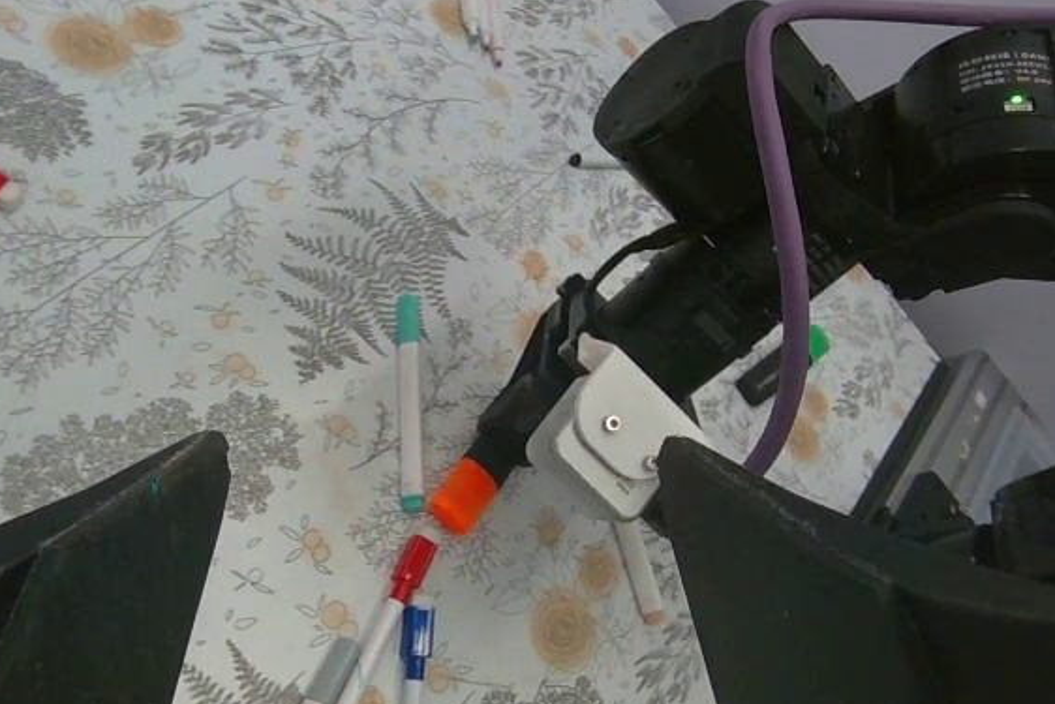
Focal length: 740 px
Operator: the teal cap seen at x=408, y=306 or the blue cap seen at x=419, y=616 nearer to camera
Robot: The blue cap.
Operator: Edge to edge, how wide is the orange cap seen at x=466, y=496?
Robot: 0.036 m.
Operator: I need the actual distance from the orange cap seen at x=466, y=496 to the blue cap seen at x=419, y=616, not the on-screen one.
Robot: 0.064 m.
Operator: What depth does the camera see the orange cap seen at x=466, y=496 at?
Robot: 0.379 m.
